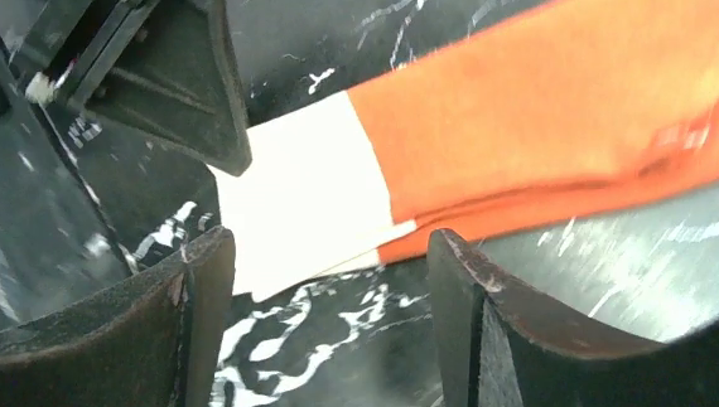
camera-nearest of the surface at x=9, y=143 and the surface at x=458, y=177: the surface at x=458, y=177
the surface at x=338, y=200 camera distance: 23.9 cm
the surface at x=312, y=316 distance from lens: 24.1 cm
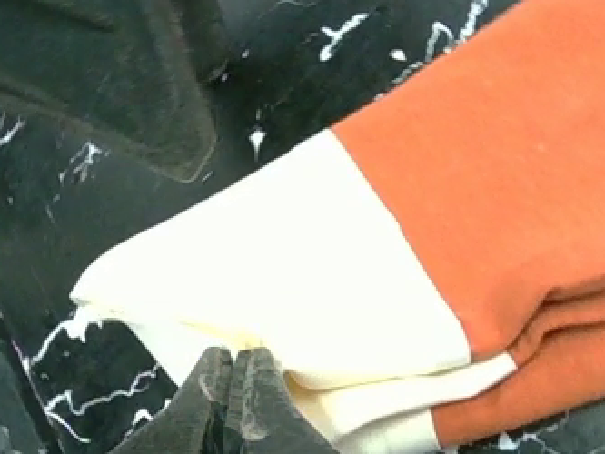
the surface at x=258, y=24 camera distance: 22.8 cm
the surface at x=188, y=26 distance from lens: 21.9 cm
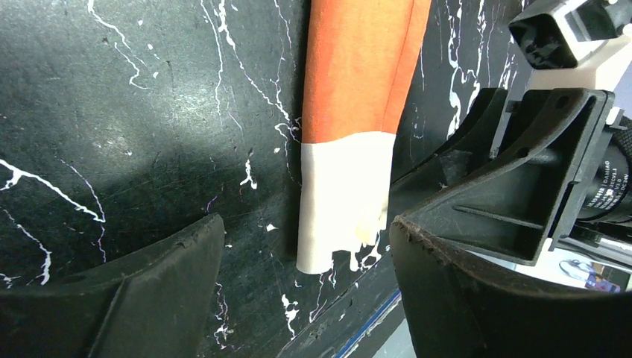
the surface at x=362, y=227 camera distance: 21.2 cm
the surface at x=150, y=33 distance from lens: 10.9 cm
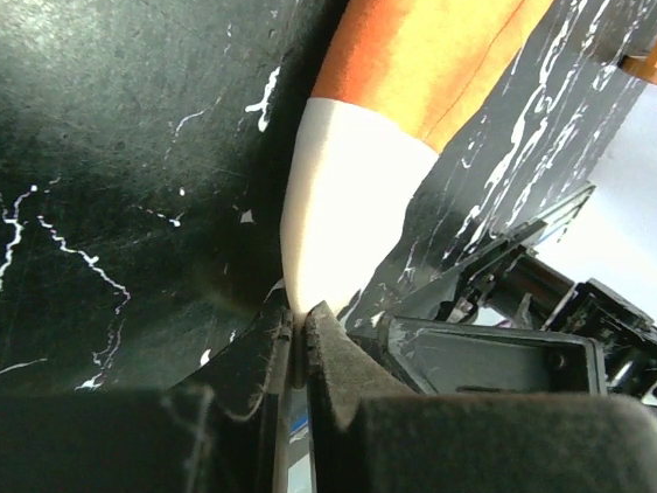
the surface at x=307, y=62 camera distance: 12.4 cm
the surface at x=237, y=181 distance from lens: 13.0 cm
